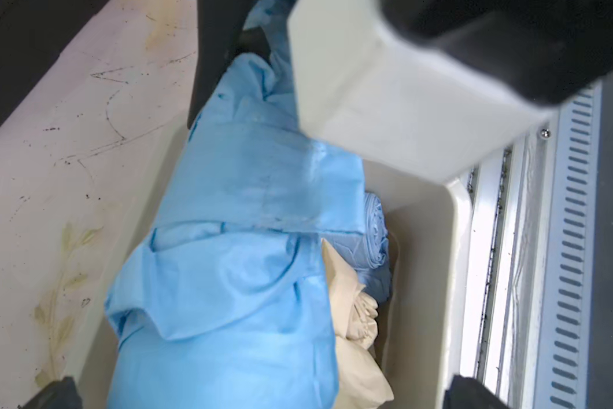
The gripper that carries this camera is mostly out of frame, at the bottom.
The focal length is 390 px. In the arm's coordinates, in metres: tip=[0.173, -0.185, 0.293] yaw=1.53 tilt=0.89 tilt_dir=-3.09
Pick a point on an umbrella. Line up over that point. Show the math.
Umbrella: at (232, 325)
Going straight down, the gripper lands at: (262, 402)
Gap right in the image ≈ -0.006 m
Gap up in the image ≈ 0.016 m
Image right, in the arm's axes = (cos(yaw), sin(yaw)) = (cos(1.53), sin(1.53)) = (0.041, 0.999)
Image up, in the arm's axes = (-sin(yaw), cos(yaw)) = (-0.999, 0.041)
Move = gap right × image right + gap up × image up = -0.006 × (0.041, 0.999) + 0.016 × (-0.999, 0.041) = (-0.016, -0.005) m
New position = tip + move = (0.173, -0.185) + (-0.016, -0.005) = (0.157, -0.190) m
Length of the move = √((-0.016)² + (-0.005)²) = 0.017 m
Lined up already (within 0.02 m)? 0.017 < 0.02, so yes
